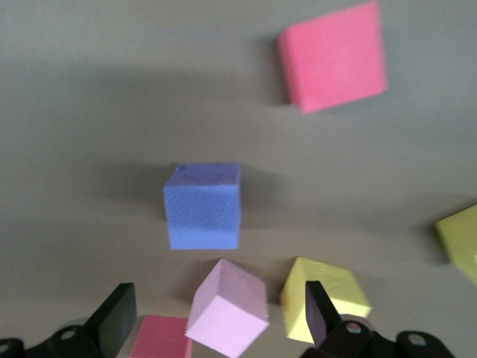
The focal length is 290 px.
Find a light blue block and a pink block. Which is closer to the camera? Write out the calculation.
Light blue block: pixel (203, 190), depth ≈ 22.7 cm
Pink block: pixel (332, 54), depth ≈ 19.5 cm
Comparison: 19.5 < 22.7
Closer to the camera: pink block
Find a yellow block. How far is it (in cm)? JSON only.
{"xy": [340, 283], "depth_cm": 29.7}
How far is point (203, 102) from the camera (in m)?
0.269
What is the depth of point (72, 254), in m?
0.328
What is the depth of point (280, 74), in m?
0.259
